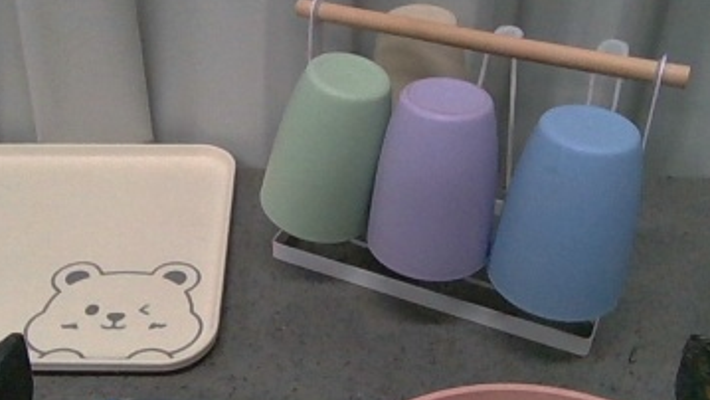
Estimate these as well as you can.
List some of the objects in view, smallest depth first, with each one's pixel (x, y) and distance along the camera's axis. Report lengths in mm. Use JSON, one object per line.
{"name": "blue cup", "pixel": [562, 248], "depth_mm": 428}
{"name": "purple cup", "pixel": [432, 212], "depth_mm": 458}
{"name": "green cup", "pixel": [317, 185], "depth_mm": 495}
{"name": "beige cup", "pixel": [406, 60], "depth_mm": 558}

